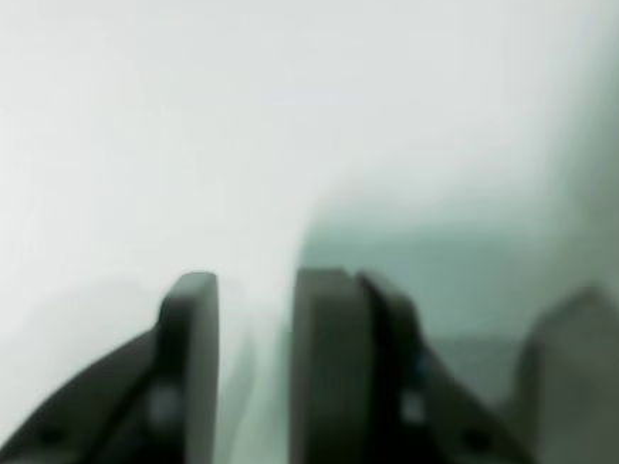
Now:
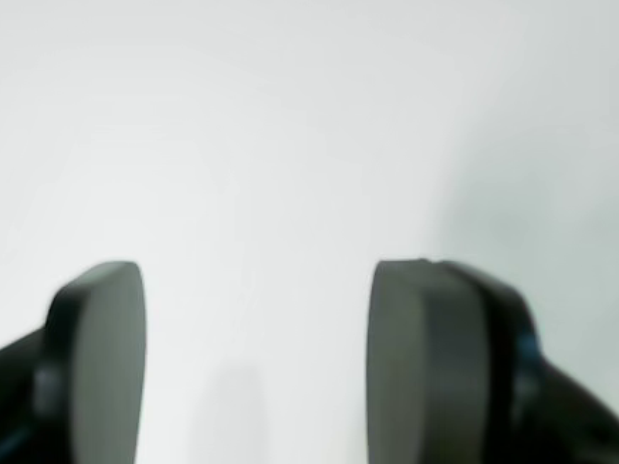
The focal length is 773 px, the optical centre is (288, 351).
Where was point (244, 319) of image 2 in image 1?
out of view
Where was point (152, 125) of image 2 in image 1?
out of view
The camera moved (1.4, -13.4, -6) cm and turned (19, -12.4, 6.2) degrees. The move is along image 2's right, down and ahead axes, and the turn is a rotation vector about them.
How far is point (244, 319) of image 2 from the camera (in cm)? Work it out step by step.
Same point in image 1: out of view, so can't triangulate
Estimated depth ~ 22.9 cm
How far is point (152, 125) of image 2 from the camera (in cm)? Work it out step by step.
Same point in image 1: out of view, so can't triangulate
Estimated depth ~ 23.1 cm
